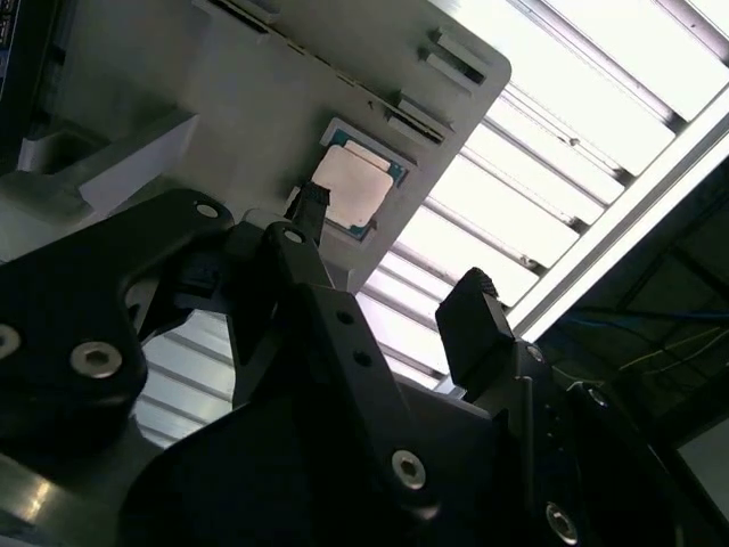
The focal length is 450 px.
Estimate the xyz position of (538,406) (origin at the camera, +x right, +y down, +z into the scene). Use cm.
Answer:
(3.7, 2.9, 9.5)

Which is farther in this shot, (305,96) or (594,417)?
(305,96)

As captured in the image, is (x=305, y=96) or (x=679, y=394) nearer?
(x=305, y=96)

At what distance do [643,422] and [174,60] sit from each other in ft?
4.85

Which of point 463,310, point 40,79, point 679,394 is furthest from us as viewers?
point 679,394

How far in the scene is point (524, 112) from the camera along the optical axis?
26.5cm

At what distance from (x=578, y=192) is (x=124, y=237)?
0.28 metres

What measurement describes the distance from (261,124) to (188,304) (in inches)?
7.43

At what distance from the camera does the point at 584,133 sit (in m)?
0.27

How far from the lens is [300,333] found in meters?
0.09

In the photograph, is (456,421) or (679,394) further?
(679,394)

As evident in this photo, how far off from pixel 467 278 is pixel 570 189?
17.8 centimetres

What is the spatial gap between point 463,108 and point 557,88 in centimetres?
5.7

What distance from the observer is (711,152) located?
0.894 ft

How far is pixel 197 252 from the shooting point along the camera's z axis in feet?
0.33

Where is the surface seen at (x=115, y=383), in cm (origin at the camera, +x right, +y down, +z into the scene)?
(-3.3, 1.5, 6.0)

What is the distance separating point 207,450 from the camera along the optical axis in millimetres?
63

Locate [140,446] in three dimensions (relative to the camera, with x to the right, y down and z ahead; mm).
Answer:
(-32, 25, 64)

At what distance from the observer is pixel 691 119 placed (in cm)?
26.6

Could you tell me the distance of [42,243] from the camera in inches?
5.82

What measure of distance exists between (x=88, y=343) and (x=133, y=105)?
0.24m

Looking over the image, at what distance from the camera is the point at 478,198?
293mm

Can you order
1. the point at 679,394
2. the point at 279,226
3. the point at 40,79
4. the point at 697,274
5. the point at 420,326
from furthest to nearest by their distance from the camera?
the point at 679,394 → the point at 697,274 → the point at 420,326 → the point at 40,79 → the point at 279,226
